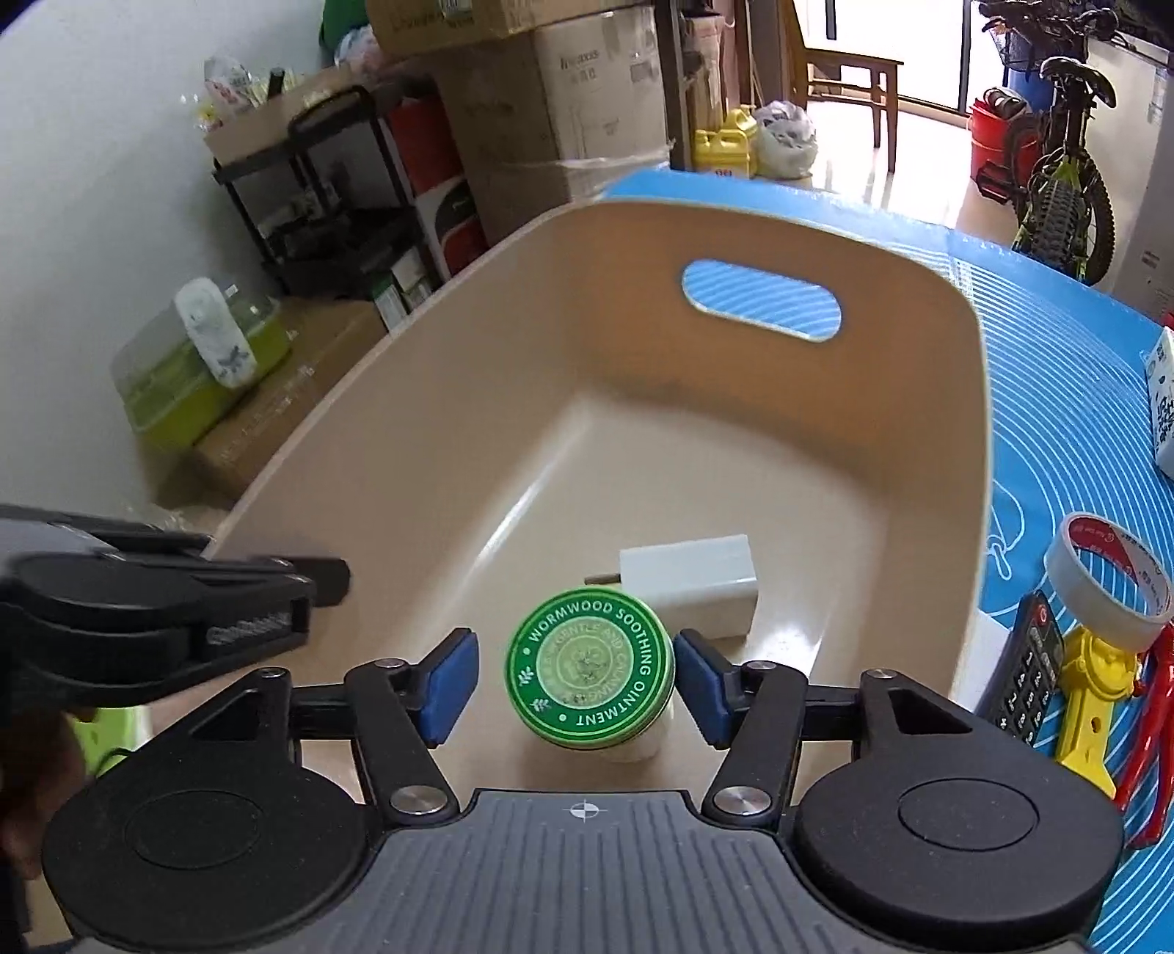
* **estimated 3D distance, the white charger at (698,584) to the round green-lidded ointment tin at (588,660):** 6.1 cm
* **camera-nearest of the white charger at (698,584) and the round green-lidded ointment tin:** the round green-lidded ointment tin
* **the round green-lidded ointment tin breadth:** 4.7 cm
